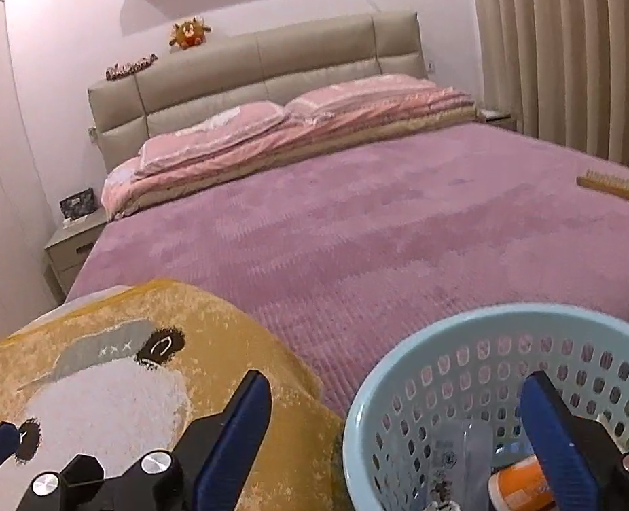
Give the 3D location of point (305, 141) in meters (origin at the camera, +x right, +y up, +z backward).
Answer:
(-0.048, 0.463, -1.677)

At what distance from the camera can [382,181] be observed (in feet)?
4.12

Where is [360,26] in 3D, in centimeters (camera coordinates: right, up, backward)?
(20.4, 130.2, -212.7)

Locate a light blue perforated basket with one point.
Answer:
[536,338]

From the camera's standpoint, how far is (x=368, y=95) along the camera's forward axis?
175.3cm

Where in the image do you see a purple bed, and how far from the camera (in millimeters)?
(401, 236), 890 millimeters

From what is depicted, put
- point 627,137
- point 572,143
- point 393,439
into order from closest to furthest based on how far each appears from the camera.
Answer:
point 393,439
point 627,137
point 572,143

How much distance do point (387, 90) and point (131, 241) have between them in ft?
4.11

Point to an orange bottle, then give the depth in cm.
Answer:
[519,487], 27.4 cm

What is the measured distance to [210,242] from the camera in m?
1.11

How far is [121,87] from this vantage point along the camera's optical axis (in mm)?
1934

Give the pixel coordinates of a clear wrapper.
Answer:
(458, 463)

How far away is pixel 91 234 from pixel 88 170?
476 millimetres

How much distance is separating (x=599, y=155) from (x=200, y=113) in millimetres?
2016

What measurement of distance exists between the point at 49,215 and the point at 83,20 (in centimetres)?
115.1

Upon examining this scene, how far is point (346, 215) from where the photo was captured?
1.06 metres

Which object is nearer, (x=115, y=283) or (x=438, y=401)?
(x=438, y=401)

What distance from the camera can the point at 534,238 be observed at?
2.476 ft

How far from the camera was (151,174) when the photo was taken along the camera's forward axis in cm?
160.6

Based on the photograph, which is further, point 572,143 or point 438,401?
point 572,143

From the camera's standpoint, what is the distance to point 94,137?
2171mm
